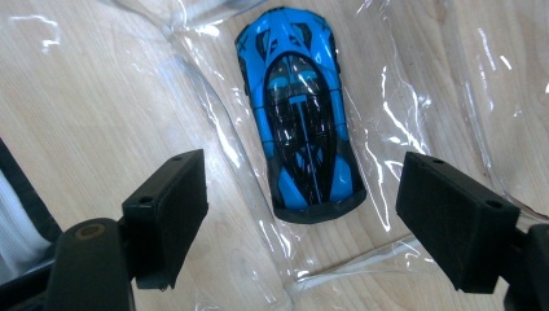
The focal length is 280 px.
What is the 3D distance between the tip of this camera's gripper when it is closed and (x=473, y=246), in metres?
0.061

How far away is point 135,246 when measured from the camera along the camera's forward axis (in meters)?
0.069

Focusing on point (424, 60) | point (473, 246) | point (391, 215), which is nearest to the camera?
point (473, 246)

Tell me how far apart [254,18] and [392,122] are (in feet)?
0.439

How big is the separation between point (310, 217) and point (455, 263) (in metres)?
0.134

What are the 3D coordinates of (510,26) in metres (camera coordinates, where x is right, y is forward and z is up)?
(0.178, 0.211, 0.097)

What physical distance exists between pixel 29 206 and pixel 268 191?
0.201 meters

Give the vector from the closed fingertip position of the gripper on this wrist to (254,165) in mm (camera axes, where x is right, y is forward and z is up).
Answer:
(-25, 118, -2)

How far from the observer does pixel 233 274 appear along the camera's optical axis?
0.826 feet

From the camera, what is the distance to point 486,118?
0.741ft

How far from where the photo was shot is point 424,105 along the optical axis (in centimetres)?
22.3

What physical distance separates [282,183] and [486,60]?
18.4cm

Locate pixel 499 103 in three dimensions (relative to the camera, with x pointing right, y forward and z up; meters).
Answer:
(0.180, 0.223, 0.042)

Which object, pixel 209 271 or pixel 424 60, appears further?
pixel 209 271

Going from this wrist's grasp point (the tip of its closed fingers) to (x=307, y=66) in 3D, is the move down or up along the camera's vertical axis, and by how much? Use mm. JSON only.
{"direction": "up", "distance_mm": 66}

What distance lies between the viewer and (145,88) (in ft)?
0.708

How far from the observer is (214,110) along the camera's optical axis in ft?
0.723

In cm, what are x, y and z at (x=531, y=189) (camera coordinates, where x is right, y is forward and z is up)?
(22.1, 24.0, -3.0)

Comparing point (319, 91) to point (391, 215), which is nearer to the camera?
point (319, 91)

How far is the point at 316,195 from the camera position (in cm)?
20.4

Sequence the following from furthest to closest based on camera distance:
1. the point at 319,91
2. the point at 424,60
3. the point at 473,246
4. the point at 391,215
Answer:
1. the point at 391,215
2. the point at 424,60
3. the point at 319,91
4. the point at 473,246

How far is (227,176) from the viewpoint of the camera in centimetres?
23.2

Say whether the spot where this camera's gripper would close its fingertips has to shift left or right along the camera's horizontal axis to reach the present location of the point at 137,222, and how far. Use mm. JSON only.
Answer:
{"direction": "left", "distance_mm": 41}

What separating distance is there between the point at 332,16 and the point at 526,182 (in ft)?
0.708

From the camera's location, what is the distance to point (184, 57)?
211mm

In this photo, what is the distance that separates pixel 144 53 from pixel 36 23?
78mm
